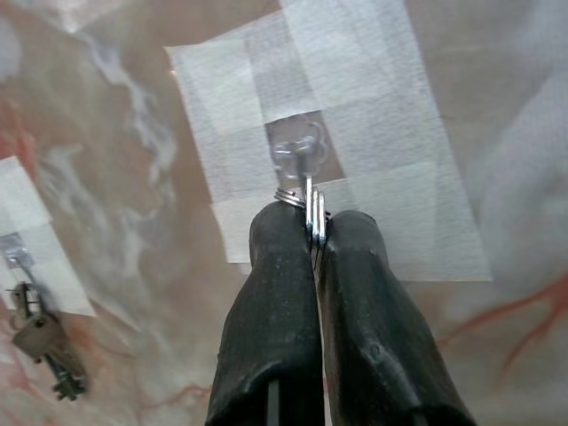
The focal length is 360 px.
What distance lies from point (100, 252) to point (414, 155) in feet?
0.570

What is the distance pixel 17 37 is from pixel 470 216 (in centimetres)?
21.6

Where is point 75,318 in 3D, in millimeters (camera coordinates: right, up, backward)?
(-139, -69, -237)

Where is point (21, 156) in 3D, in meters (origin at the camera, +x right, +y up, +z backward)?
(-0.150, 0.032, -0.203)

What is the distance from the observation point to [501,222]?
112mm

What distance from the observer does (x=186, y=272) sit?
7.01 inches

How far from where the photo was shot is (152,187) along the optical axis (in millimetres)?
168

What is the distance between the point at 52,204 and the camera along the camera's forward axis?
20.5cm

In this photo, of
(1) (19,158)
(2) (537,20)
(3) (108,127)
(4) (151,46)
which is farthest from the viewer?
(1) (19,158)

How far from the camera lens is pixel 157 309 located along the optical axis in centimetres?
19.8

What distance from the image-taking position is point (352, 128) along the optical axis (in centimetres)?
12.1

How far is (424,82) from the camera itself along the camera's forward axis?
0.108 metres

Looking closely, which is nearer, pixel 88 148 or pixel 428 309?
pixel 428 309

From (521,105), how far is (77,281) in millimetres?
241

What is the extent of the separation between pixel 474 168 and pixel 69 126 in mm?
182

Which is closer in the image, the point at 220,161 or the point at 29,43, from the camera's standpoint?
the point at 220,161

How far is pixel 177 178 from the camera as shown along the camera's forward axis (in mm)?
160
